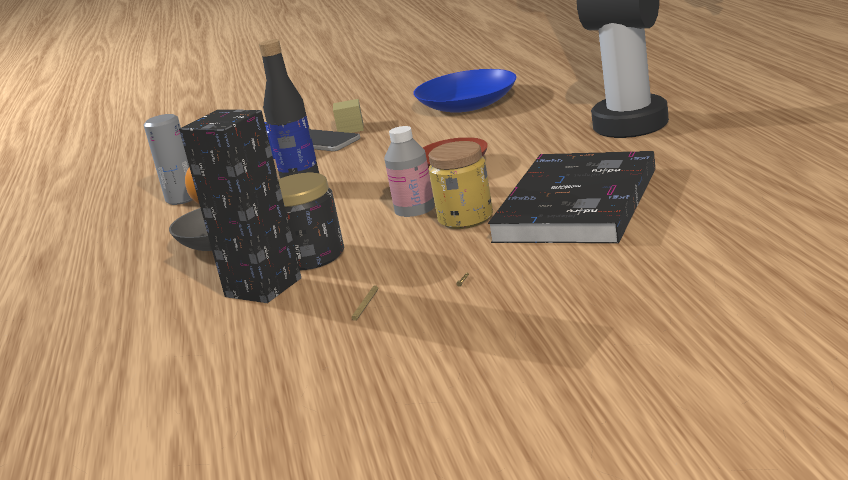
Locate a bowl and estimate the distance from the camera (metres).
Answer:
(465, 89), 1.963 metres

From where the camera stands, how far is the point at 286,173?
5.281 ft

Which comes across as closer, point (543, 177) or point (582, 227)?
point (582, 227)

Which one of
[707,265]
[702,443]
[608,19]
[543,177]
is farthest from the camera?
[608,19]

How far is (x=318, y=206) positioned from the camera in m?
1.34

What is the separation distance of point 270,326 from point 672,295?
45.2 centimetres

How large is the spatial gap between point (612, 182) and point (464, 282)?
26.6 cm

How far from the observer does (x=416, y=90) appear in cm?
191.8

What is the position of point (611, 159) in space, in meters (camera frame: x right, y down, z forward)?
(0.255, -0.109, 1.466)

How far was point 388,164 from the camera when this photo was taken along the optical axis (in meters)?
1.45

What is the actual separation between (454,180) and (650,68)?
27.60 inches

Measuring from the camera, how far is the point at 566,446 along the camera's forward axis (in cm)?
93.0

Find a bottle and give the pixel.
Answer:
[286, 116]

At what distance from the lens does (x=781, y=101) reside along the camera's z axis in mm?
1645

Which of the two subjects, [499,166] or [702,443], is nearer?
[702,443]

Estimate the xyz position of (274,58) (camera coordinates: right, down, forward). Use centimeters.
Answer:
(-21.5, -26.1, 155.3)

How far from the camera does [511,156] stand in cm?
162.5

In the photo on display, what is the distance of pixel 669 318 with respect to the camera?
110.1 centimetres

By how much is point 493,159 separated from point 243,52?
3.914 ft
